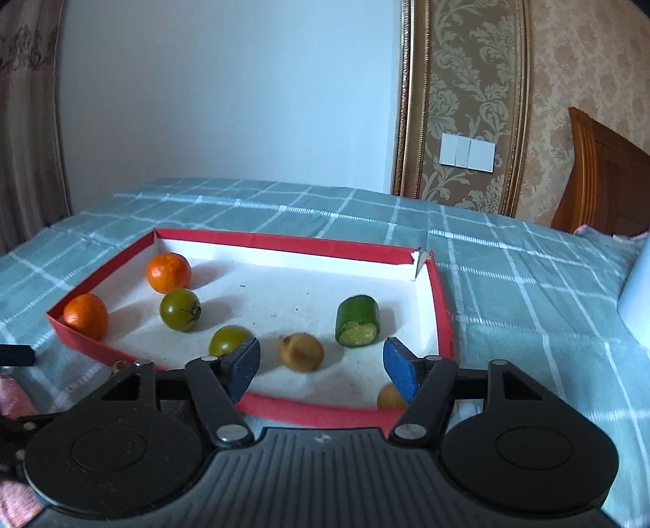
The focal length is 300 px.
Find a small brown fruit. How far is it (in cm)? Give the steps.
Location: (301, 351)
Opposite edges: (278, 352), (324, 352)
Apparent size = 324 − 278 = 46 px
True size ≈ 3.0 cm
Depth = focal length × true size / apparent size = 300 × 3.0 / 46 = 19.6 cm
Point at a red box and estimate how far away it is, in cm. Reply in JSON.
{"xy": [445, 317], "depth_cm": 20.6}
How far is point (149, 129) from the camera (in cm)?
81.8
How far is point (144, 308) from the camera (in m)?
0.25
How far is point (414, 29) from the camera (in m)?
0.57
